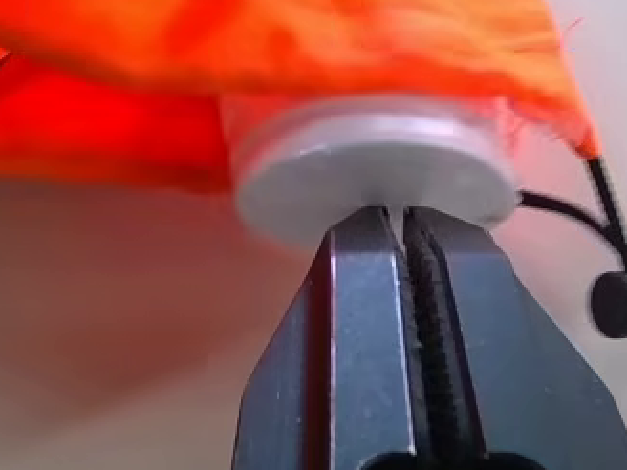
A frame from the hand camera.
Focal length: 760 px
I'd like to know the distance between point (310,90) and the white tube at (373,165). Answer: 0.5 inches
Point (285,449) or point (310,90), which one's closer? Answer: Point (285,449)
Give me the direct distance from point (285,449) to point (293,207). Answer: 1.7 inches
